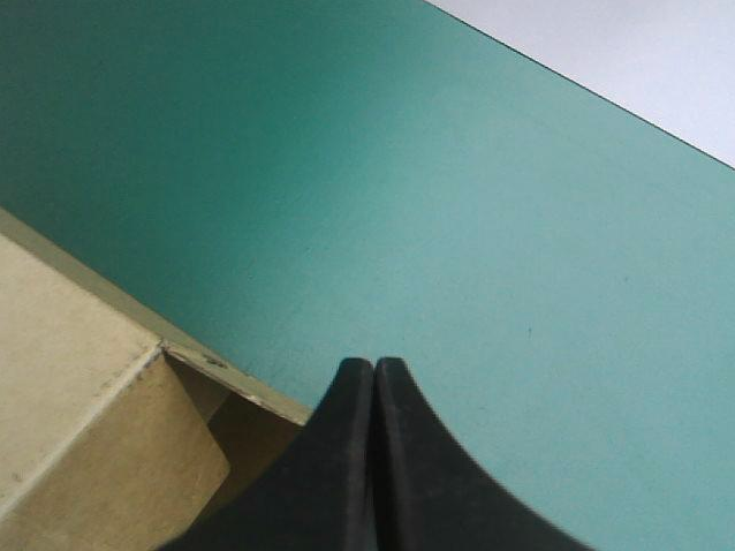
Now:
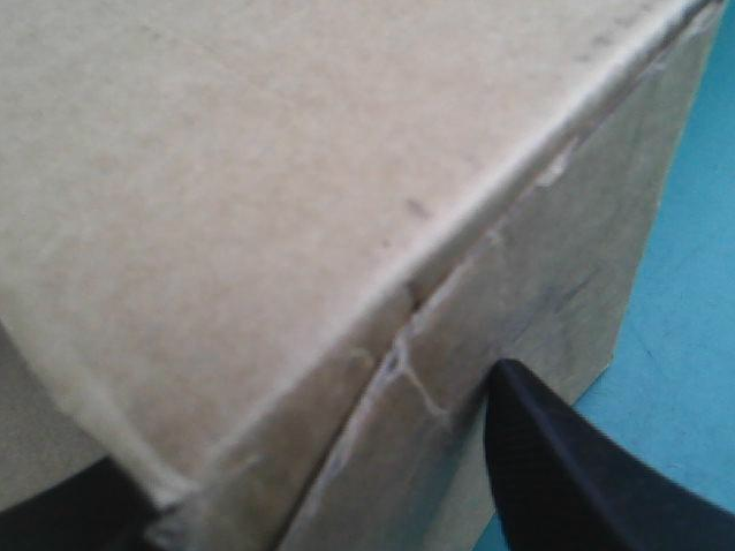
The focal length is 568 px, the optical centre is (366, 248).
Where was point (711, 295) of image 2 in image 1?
[295, 354]
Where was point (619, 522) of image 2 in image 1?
on the gripper
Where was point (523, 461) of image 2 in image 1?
on the gripper
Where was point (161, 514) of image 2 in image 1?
on the gripper
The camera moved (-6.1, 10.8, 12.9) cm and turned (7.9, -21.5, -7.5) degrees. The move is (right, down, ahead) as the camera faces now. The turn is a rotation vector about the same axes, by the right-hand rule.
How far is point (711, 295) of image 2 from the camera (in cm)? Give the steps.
Match in image 1: (295, 354)
Lens distortion: small
Corrected for the turn = (295, 354) rotated by (-7.9, 21.5, 7.5) degrees = (493, 445)
Shift in x = 493 − 711 = -218 px
Pixels from centre = 493 − 366 = 127 px
Depth = (focal length × move right − pixels from centre × move ahead) / shift = (568 × (-6.1) − 127 × 12.9) / (-218) = (-3464.8 − 1638.3) / (-218) = -5103.1 / (-218) = 23.4 cm
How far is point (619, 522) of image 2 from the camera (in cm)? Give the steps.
Match in image 1: it moves with the camera, so can't triangulate
Estimated depth ≈ 6.6 cm
